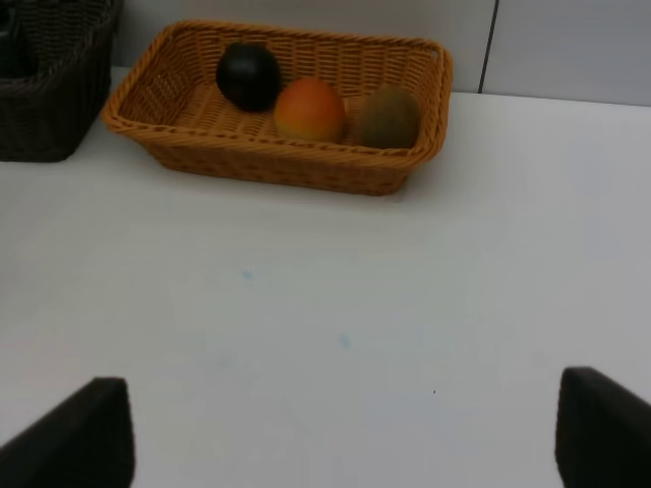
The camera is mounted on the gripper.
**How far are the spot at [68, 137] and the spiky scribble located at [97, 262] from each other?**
Spiky scribble not visible.

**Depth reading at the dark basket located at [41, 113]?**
54.0 cm.

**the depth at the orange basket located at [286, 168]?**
53.2 cm.

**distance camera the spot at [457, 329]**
45.3 cm.

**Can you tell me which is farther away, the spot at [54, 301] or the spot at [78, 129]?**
The spot at [78, 129].

